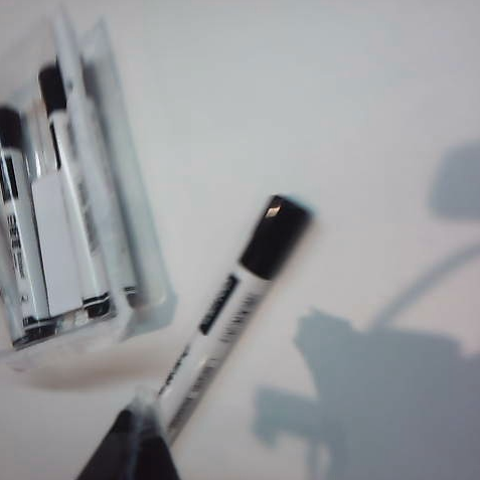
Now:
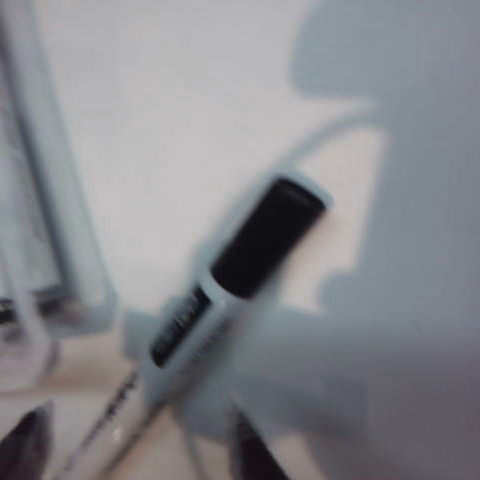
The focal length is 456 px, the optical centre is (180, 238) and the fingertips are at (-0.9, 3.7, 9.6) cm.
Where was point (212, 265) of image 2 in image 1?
[239, 258]
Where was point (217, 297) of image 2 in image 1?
[243, 277]
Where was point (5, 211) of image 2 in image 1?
[106, 223]
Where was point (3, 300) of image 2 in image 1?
[99, 296]
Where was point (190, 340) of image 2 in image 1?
[226, 310]
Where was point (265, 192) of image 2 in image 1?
[269, 204]
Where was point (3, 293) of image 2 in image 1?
[99, 291]
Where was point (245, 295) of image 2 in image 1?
[261, 276]
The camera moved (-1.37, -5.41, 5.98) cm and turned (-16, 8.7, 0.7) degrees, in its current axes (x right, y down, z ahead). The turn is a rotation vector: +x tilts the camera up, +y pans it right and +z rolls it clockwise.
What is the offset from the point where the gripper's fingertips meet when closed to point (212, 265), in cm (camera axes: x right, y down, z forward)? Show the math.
In image 1: (239, 258)
Lens distortion: small
Without the rotation = (239, 258) rotated by (16, -8.7, -0.7) degrees = (169, 128)
Shift in y = 128 - 265 = -137 px
Pixels from centre = 128 - 238 = -110 px
Depth = (focal length * move down - pixels from centre * move ahead) / shift = (456 * (-5.41) - (-110) * 5.98) / (-137) = (-2466.96 - (-657.8)) / (-137) = -1809.16 / (-137) = 13.2 cm
Right of the camera = (x - centre x) * depth / focal length = (212 - 180) * 13.2 / 456 = 0.9 cm
Down from the camera = (y - centre y) * depth / focal length = (265 - 238) * 13.2 / 456 = 0.8 cm
Offset = (right, down, depth) - fingertips = (0.9, 0.8, 13.2) - (-0.9, 3.7, 9.6) = (1.8, -2.9, 3.6) cm
Would closing now pinch that exact spot? no
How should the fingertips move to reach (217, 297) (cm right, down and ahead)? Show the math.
In image 1: (243, 277)
Lens distortion: small
Without the rotation = (243, 277) rotated by (16, -8.7, -0.7) degrees = (173, 148)
Shift in y = 148 - 297 = -149 px
Pixels from centre = 148 - 238 = -90 px
Depth = (focal length * move down - pixels from centre * move ahead) / shift = (456 * (-5.41) - (-90) * 5.98) / (-149) = (-2466.96 - (-538.2)) / (-149) = -1928.76 / (-149) = 12.9 cm
Right of the camera = (x - centre x) * depth / focal length = (217 - 180) * 12.9 / 456 = 1.0 cm
Down from the camera = (y - centre y) * depth / focal length = (297 - 238) * 12.9 / 456 = 1.7 cm
Offset = (right, down, depth) - fingertips = (1.0, 1.7, 12.9) - (-0.9, 3.7, 9.6) = (1.9, -2.0, 3.3) cm
Would closing now pinch that exact spot? no
